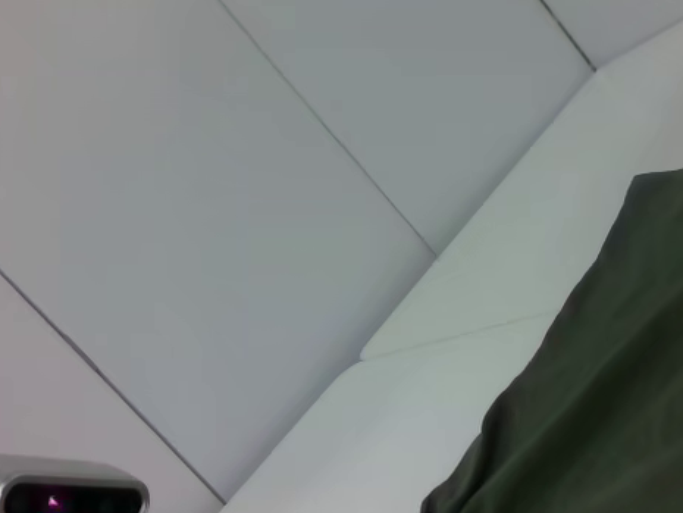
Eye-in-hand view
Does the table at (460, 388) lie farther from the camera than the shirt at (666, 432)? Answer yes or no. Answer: yes
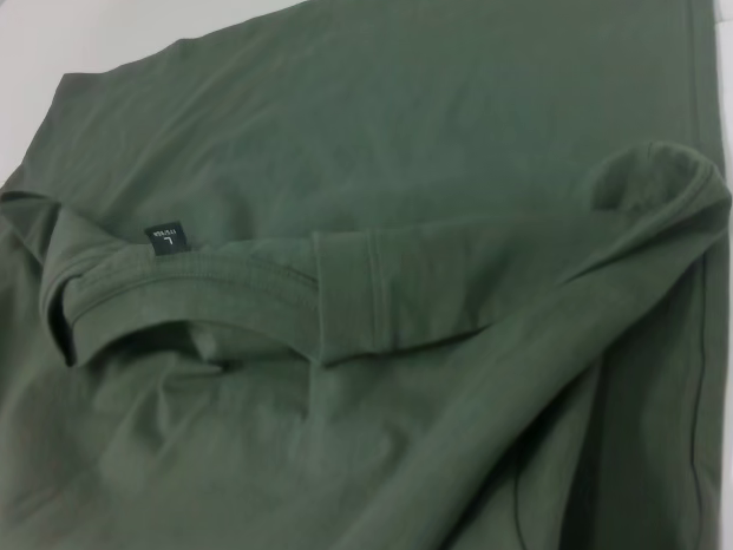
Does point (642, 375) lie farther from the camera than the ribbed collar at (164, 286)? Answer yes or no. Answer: no
